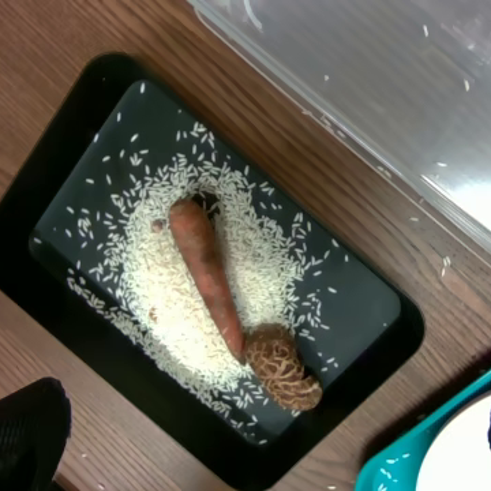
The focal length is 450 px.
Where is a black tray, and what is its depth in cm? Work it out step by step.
Position in the image: (48, 205)
Opposite edges: (36, 146), (345, 416)
Size in the image = √((345 − 36)² + (416 − 146)²) = 410 px
Physical size ≈ 27.9 cm
Distance = focal length × physical size / size in the image = 450 × 27.9 / 410 = 30.6 cm
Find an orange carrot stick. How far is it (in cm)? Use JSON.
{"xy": [207, 278], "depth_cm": 30.2}
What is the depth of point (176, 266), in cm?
32.6
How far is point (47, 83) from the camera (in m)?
0.32
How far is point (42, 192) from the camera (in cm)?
31.9
